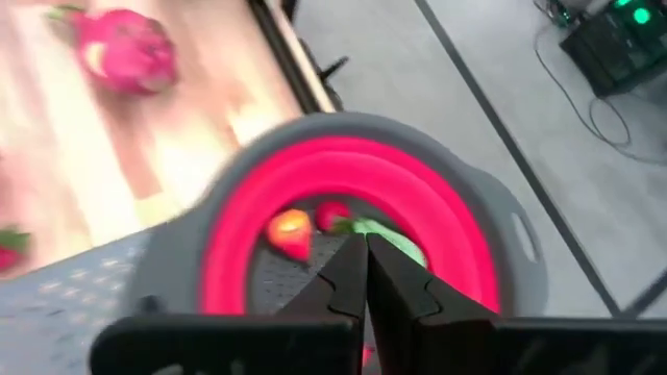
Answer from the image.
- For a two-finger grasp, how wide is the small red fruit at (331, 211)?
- I'd say 1.1 inches.
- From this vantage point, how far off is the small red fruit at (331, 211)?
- Maybe 10.2 inches.
